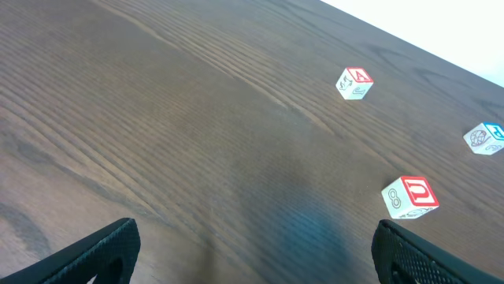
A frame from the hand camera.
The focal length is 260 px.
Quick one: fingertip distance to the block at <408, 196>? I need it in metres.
0.196
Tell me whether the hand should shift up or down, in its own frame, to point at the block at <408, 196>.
down
